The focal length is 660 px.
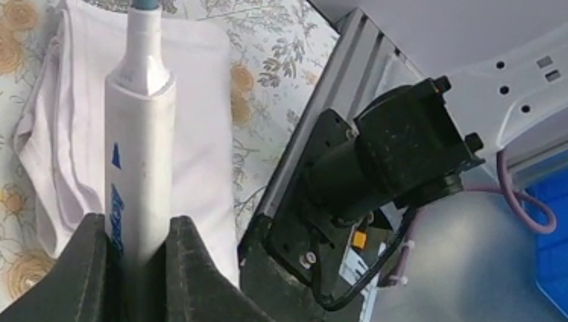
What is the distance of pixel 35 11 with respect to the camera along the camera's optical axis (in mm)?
470

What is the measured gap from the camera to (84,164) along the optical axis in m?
0.415

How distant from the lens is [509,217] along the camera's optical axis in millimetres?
845

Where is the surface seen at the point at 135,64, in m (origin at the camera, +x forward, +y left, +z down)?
(0.104, 0.024, -0.016)

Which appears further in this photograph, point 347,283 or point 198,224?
point 347,283

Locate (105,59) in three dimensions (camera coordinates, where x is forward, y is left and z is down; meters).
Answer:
(0.454, 0.128, -0.073)

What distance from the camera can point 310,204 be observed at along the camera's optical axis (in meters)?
0.577

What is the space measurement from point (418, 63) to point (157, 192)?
0.781m

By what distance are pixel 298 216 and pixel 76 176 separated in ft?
0.710

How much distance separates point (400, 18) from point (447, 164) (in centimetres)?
37.5

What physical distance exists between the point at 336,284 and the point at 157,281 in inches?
17.87

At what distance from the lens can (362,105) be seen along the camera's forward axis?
0.732 meters

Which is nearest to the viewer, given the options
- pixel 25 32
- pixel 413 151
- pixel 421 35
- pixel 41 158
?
pixel 41 158

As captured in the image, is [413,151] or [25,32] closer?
[25,32]

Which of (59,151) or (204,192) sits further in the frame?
(204,192)

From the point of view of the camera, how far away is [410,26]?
83.6 centimetres

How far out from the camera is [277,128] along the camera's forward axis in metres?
0.617

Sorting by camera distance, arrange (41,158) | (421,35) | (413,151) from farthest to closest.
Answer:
(421,35) → (413,151) → (41,158)

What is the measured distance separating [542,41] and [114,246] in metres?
0.426

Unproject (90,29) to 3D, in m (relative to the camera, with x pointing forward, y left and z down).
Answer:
(0.455, 0.140, -0.095)

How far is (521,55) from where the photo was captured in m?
0.484

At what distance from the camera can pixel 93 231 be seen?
12.0 centimetres

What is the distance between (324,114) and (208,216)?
0.752 ft
